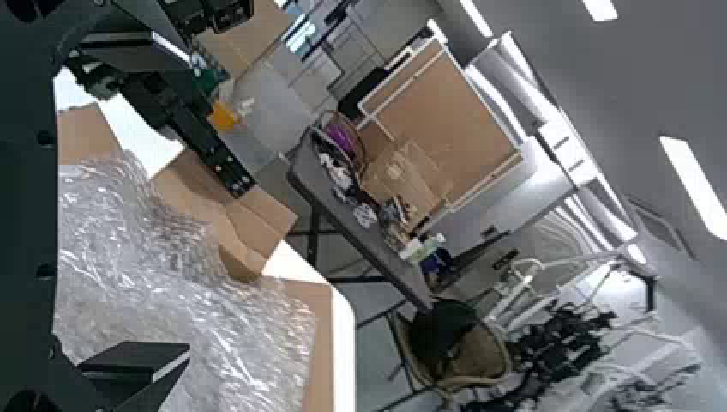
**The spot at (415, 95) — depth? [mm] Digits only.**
3369

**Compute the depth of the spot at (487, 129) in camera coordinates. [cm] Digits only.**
351.8

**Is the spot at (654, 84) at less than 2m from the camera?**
no

